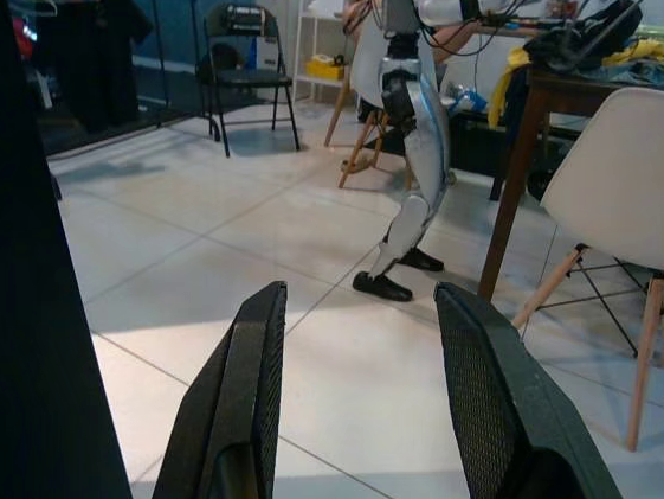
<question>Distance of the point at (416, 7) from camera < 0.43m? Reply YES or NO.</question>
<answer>NO</answer>
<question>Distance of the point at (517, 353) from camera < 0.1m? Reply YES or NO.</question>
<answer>YES</answer>
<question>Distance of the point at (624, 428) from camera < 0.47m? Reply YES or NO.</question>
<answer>NO</answer>
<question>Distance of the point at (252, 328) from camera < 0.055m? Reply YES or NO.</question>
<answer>NO</answer>
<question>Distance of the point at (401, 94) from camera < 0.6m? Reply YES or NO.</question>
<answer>NO</answer>
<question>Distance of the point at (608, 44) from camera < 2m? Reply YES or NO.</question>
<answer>YES</answer>
